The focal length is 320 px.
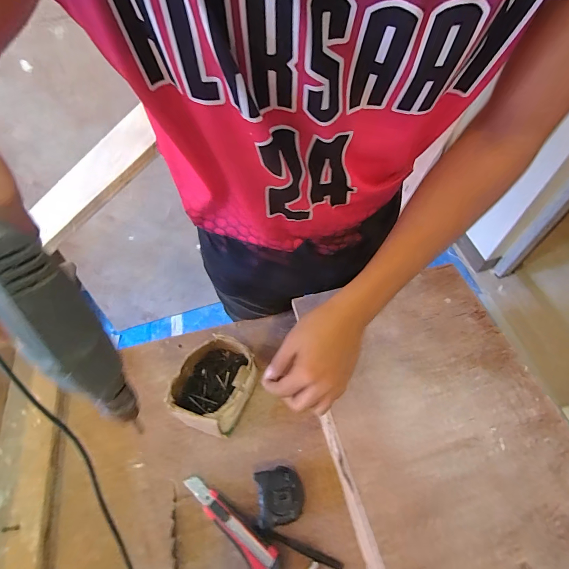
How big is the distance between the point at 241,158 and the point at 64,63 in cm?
95.0

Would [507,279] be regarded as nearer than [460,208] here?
No

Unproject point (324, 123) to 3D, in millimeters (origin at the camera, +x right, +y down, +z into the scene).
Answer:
(30, -122, 244)

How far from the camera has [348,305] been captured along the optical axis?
0.370 m

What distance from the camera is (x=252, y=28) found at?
190 millimetres

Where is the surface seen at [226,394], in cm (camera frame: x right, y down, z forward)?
(-9.5, 18.0, 52.9)

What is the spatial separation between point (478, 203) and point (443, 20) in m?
0.199

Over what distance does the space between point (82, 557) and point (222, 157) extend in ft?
1.848

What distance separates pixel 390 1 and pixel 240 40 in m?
0.088

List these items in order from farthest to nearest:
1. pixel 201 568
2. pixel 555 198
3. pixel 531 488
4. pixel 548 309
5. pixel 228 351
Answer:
pixel 548 309, pixel 555 198, pixel 228 351, pixel 201 568, pixel 531 488

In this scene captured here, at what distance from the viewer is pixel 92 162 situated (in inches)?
22.27

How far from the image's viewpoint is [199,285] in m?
1.448

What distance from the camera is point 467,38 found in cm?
19.9

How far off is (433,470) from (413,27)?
444mm

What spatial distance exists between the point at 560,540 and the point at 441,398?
0.175 m

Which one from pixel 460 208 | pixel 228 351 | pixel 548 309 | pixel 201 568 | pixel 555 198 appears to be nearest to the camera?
pixel 460 208

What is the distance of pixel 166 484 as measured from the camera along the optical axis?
493 mm

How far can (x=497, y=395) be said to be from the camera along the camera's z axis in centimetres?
44.8

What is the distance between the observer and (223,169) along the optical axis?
1.010 feet

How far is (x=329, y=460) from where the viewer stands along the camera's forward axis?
50.0 cm

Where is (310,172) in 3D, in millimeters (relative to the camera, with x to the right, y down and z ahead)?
(24, -107, 309)

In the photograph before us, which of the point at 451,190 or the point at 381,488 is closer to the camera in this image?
the point at 451,190

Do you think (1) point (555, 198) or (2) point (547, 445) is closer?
(2) point (547, 445)
